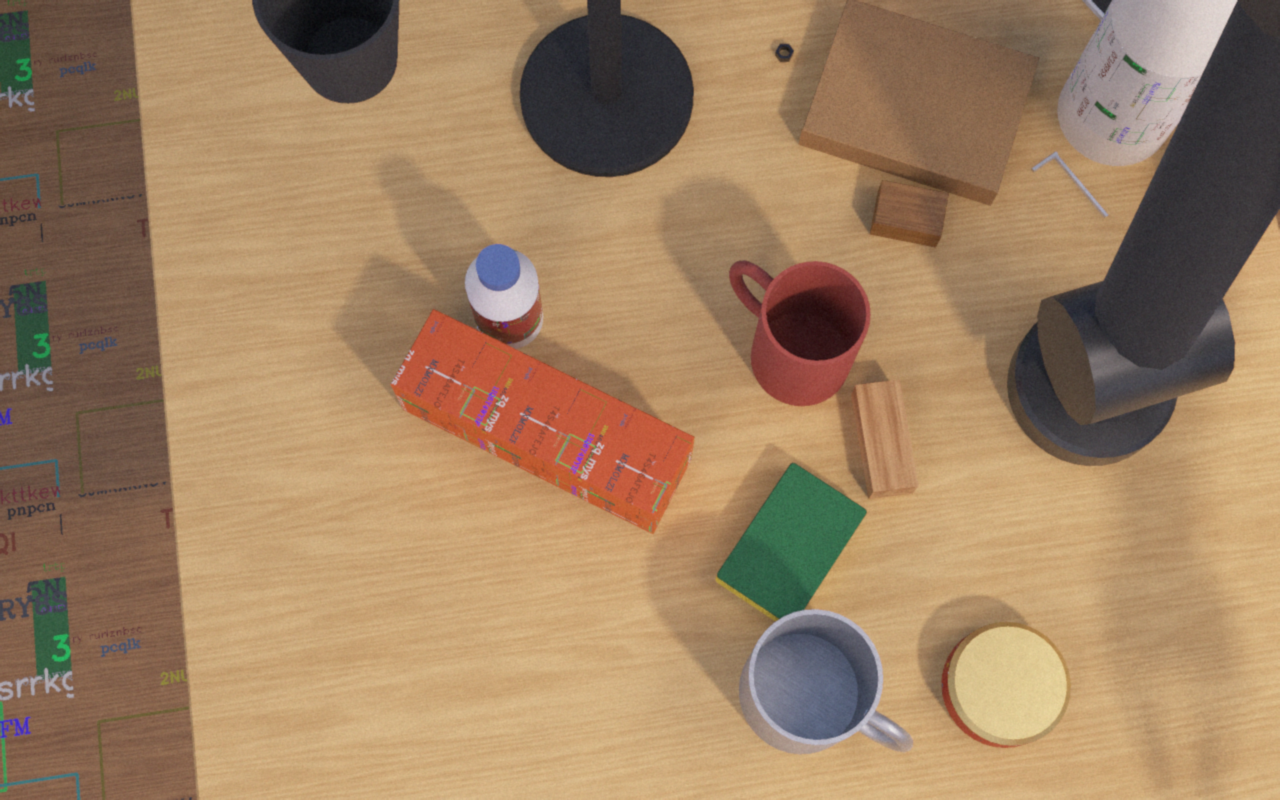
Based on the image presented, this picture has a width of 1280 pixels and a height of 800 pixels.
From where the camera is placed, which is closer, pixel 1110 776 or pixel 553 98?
pixel 1110 776

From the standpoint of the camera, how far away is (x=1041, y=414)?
1.225 m

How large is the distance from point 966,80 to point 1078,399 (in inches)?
11.59

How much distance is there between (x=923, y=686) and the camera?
1209 millimetres

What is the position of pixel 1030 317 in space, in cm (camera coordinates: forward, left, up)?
(128.0, -29.3, 6.2)

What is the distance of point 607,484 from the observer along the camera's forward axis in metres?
1.171

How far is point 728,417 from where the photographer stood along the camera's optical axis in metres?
1.259

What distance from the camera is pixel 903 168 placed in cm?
129.2

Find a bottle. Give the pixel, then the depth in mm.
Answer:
(505, 295), 1179 mm

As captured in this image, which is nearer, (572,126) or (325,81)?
(325,81)

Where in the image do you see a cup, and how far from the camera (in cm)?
(335, 36), 104.9 cm

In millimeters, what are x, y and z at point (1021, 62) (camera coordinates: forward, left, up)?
(1303, -292, 258)

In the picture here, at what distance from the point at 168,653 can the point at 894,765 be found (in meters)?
1.105

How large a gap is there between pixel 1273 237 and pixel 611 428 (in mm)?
535

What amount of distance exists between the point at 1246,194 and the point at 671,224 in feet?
1.640

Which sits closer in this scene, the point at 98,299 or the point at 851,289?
the point at 851,289

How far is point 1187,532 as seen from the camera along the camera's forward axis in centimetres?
123.9

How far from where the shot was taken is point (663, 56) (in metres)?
1.319

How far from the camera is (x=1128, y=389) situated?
3.639ft
